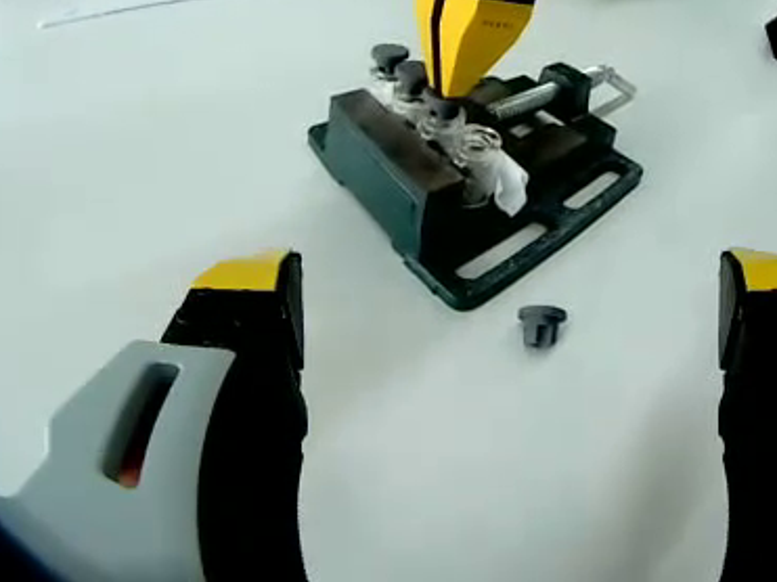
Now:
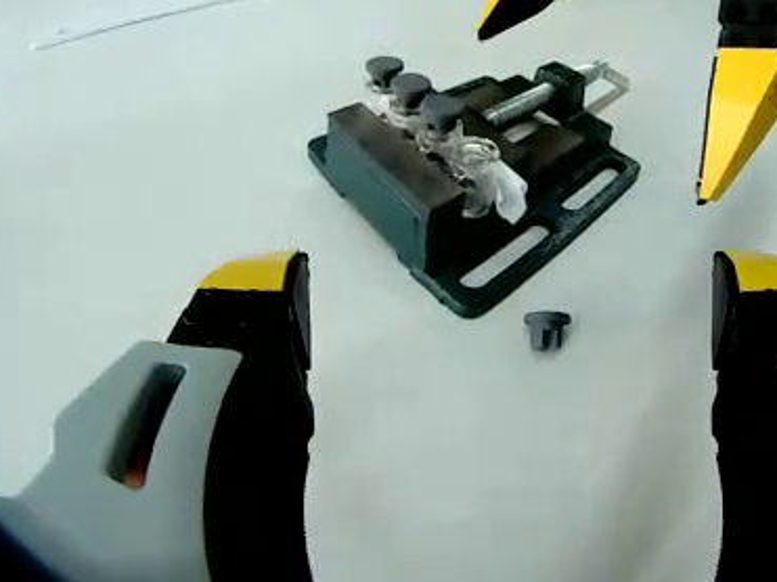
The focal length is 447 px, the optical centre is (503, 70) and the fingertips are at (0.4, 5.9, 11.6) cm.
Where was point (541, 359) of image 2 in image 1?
[535, 355]
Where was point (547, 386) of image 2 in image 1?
[542, 383]
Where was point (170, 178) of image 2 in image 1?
[170, 160]
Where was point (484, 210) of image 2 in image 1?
[483, 200]
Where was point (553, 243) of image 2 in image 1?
[552, 240]
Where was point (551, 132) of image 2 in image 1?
[555, 132]
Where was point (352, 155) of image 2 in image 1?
[353, 141]
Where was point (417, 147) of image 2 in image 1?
[419, 134]
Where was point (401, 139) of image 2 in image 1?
[402, 126]
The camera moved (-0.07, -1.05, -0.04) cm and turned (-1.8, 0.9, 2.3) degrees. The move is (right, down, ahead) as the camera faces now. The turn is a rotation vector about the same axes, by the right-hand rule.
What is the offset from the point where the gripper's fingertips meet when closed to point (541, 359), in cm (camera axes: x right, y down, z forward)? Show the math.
Match in image 1: (535, 355)
Lens distortion: too large to triangulate
Depth ~ 15.0 cm
Right of the camera ~ 1.5 cm
Down from the camera ~ 11.5 cm
Offset = (right, down, depth) - fingertips = (1.5, 11.5, 15.0) - (0.4, 5.9, 11.6) = (1.1, 5.6, 3.4) cm
Would closing now pinch that exact spot? no
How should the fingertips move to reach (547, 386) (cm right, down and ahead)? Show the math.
Match in image 1: (542, 383)
Lens distortion: too large to triangulate
Depth ~ 13.9 cm
Right of the camera ~ 1.7 cm
Down from the camera ~ 12.1 cm
Offset = (right, down, depth) - fingertips = (1.7, 12.1, 13.9) - (0.4, 5.9, 11.6) = (1.3, 6.2, 2.3) cm
Would closing now pinch that exact spot? no
